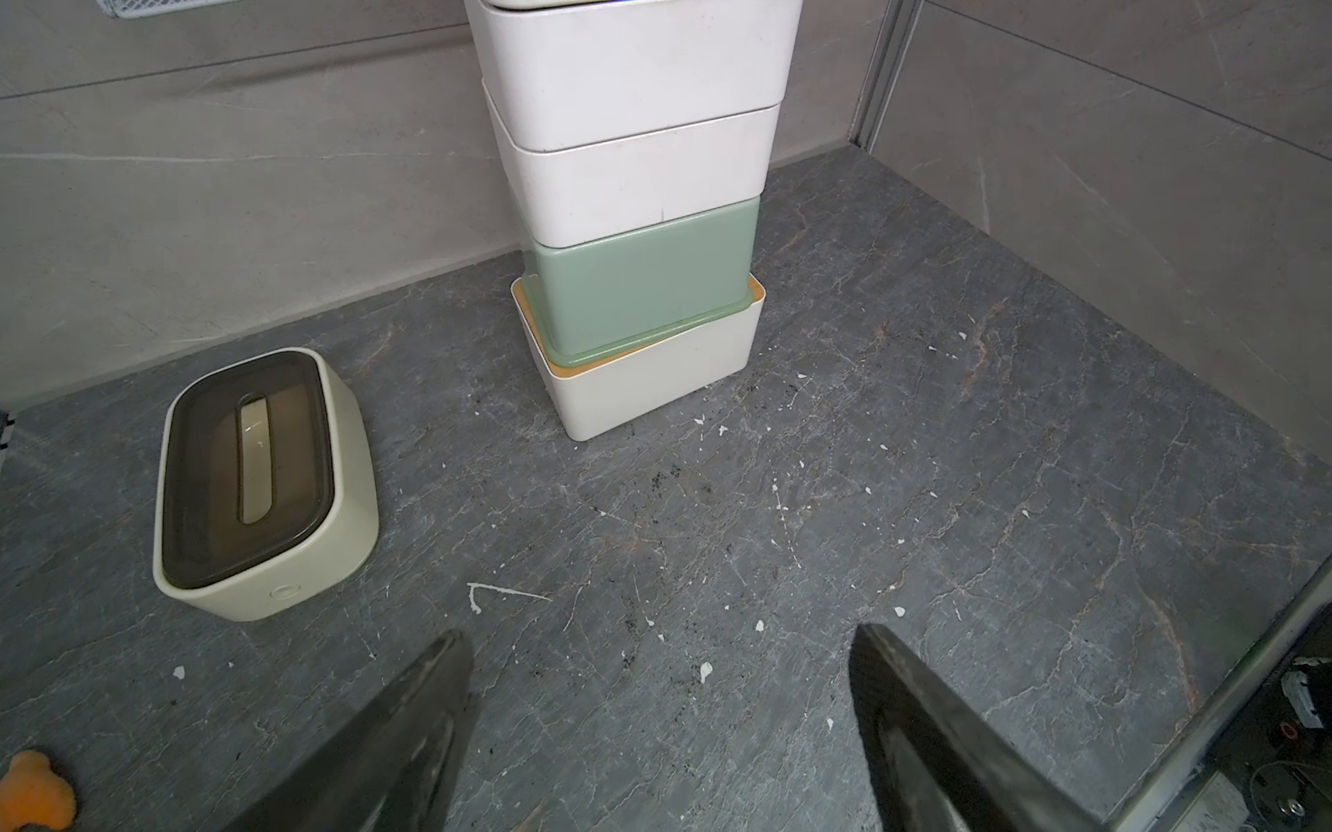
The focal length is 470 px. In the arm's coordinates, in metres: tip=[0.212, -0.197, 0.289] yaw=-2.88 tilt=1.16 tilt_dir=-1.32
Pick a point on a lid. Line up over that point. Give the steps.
Lid: pixel (247, 478)
Going straight down, the gripper lands at: (660, 761)
Error right in the picture ≈ -0.313 m
Error up in the picture ≈ 0.160 m
Picture right, in the arm's axes = (cos(yaw), sin(yaw)) = (cos(-2.88), sin(-2.88)) = (-0.966, -0.259)
Picture up, in the arm's axes = (-sin(yaw), cos(yaw)) = (0.259, -0.966)
Move = error right · picture right + error up · picture up = -0.313 · (-0.966, -0.259) + 0.160 · (0.259, -0.966) = (0.344, -0.073) m
New position = tip + move = (0.212, -0.197) + (0.344, -0.073) = (0.556, -0.270) m
Length of the move = √(0.344² + (-0.073)²) = 0.352 m
Lined up already (within 0.02 m)? 0.352 ≥ 0.02, so no
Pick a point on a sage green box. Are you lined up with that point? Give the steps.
Sage green box: pixel (621, 290)
Going straight down, the gripper lands at: (660, 761)
Error right in the picture ≈ -0.030 m
Error up in the picture ≈ 0.260 m
Picture right, in the arm's axes = (cos(yaw), sin(yaw)) = (cos(-2.88), sin(-2.88)) = (-0.966, -0.259)
Picture up, in the arm's axes = (-sin(yaw), cos(yaw)) = (0.259, -0.966)
Move = error right · picture right + error up · picture up = -0.030 · (-0.966, -0.259) + 0.260 · (0.259, -0.966) = (0.096, -0.243) m
New position = tip + move = (0.212, -0.197) + (0.096, -0.243) = (0.308, -0.440) m
Length of the move = √(0.096² + (-0.243)²) = 0.261 m
Lined up (within 0.02 m)? 0.261 ≥ 0.02, so no
